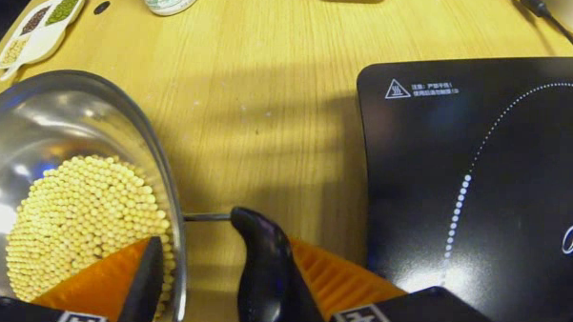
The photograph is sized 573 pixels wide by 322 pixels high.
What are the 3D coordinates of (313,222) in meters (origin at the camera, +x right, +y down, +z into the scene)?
(0.018, 0.044, 0.188)

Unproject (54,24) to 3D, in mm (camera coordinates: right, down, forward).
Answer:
(-331, -219, 307)

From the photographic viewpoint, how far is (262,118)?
0.725 ft

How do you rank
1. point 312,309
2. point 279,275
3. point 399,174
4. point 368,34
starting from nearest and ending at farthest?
point 312,309 < point 279,275 < point 399,174 < point 368,34

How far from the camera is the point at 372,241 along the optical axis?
0.132 metres

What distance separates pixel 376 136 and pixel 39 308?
0.160 meters

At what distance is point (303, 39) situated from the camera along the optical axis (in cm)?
24.5

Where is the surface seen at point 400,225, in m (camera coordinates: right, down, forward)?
(0.054, 0.035, 0.132)

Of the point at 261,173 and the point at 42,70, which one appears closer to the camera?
the point at 261,173

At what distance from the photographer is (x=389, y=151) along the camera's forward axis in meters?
0.146

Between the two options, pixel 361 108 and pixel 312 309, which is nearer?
pixel 312 309

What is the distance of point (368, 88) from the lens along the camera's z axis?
16.0 centimetres

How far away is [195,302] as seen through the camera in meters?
0.175

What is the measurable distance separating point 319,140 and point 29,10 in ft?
2.111

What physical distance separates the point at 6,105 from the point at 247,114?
190 millimetres

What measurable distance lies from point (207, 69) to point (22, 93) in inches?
6.20

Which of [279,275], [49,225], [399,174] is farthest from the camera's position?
[49,225]

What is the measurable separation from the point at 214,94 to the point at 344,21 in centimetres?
14.0

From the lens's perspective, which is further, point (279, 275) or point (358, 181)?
point (358, 181)

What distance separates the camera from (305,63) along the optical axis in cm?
23.5

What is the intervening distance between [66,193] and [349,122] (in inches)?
8.35

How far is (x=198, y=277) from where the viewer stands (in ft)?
0.596

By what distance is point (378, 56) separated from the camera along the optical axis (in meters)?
0.227
